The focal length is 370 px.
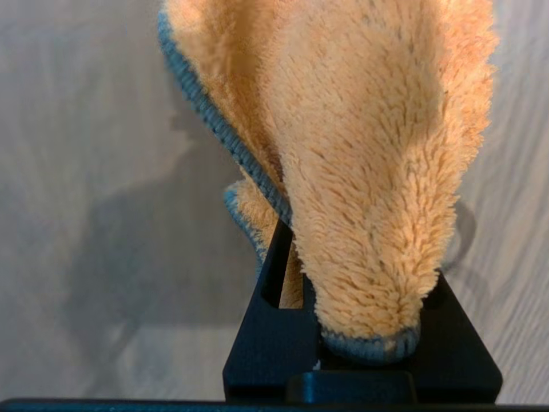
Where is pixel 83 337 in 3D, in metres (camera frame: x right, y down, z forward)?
(-0.086, 0.060, 0.174)

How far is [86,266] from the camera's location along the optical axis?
15.5cm

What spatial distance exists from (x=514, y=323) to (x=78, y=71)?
0.713 ft

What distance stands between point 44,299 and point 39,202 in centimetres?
4.7

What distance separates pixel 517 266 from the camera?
15.7 centimetres

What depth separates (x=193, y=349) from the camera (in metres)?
0.179

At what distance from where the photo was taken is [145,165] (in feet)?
0.442

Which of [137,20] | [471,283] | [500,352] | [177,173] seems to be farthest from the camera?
[500,352]

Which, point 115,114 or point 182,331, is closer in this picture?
point 115,114

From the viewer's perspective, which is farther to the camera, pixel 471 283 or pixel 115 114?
pixel 471 283

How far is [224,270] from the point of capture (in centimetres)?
15.7

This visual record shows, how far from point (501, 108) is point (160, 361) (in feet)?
0.607

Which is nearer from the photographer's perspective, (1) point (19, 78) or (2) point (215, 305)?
(1) point (19, 78)

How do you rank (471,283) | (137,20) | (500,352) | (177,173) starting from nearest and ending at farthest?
(137,20)
(177,173)
(471,283)
(500,352)

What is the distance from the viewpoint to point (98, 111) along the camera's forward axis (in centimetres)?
12.6

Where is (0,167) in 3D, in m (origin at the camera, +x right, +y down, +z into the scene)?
(-0.094, -0.013, 0.135)

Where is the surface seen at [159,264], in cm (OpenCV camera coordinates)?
(-4.7, 2.4, 15.5)

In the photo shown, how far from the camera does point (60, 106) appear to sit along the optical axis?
0.410 feet

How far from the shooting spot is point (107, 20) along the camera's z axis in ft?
0.371

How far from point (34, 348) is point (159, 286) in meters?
0.070

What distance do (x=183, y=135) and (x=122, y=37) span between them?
3.4cm

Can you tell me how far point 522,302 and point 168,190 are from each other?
6.78 inches

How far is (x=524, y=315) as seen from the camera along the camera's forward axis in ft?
0.565
